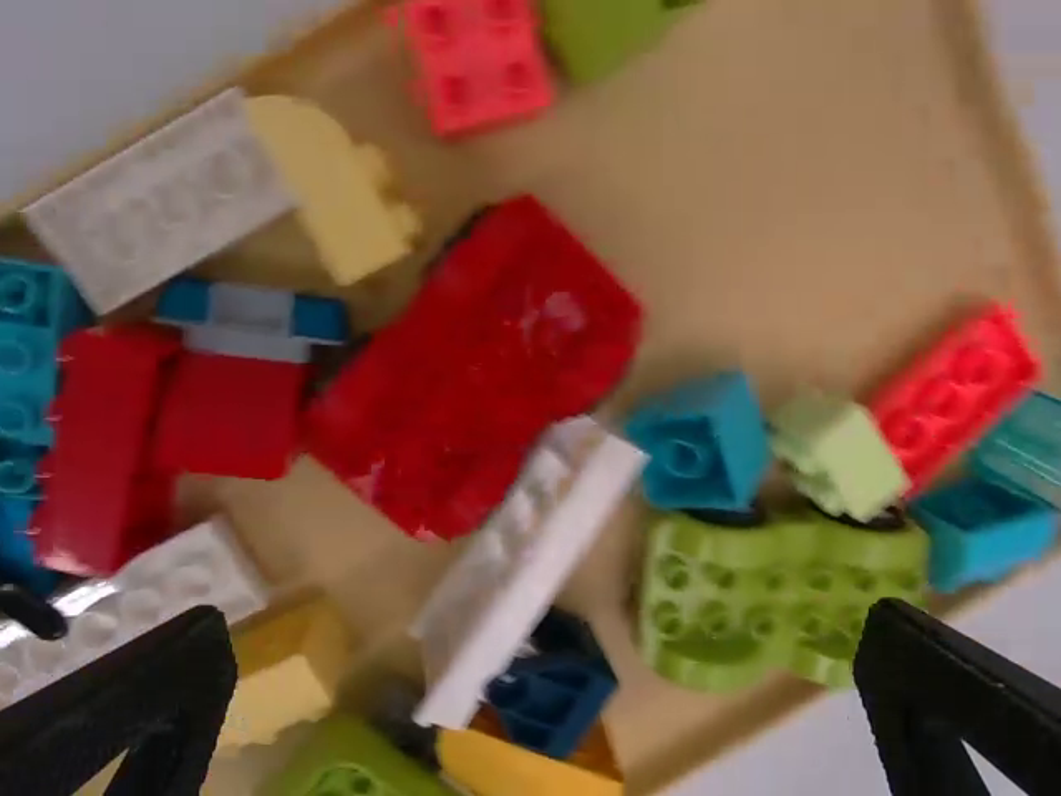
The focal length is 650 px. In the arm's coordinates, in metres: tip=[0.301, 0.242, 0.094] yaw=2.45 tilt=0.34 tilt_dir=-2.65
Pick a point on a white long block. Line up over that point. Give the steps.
White long block: at (526, 574)
Going straight down, the gripper lands at: (504, 479)
Error right in the image ≈ 0.006 m
Error up in the image ≈ -0.028 m
Image right, in the arm's axes = (cos(yaw), sin(yaw)) = (cos(2.45), sin(2.45)) = (-0.770, 0.638)
Image up, in the arm's axes = (-sin(yaw), cos(yaw)) = (-0.638, -0.770)
Move = error right × image right + error up × image up = 0.006 × (-0.770, 0.638) + (-0.028) × (-0.638, -0.770) = (0.013, 0.025) m
Target = tip + move = (0.301, 0.242) + (0.013, 0.025) = (0.314, 0.267) m
Length of the move = √(0.013² + 0.025²) = 0.028 m
Lined up to begin with (within 0.02 m)? 0.028 ≥ 0.02, so no
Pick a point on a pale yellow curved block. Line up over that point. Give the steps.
Pale yellow curved block: at (342, 186)
Going straight down, the gripper lands at: (504, 479)
Error right in the image ≈ -0.040 m
Error up in the image ≈ 0.080 m
Image right, in the arm's axes = (cos(yaw), sin(yaw)) = (cos(2.45), sin(2.45)) = (-0.770, 0.638)
Image up, in the arm's axes = (-sin(yaw), cos(yaw)) = (-0.638, -0.770)
Move = error right × image right + error up × image up = -0.040 × (-0.770, 0.638) + 0.080 × (-0.638, -0.770) = (-0.020, -0.087) m
Target = tip + move = (0.301, 0.242) + (-0.020, -0.087) = (0.281, 0.155) m
Length of the move = √((-0.020)² + (-0.087)²) = 0.089 m
Lined up to begin with (within 0.02 m)? 0.089 ≥ 0.02, so no
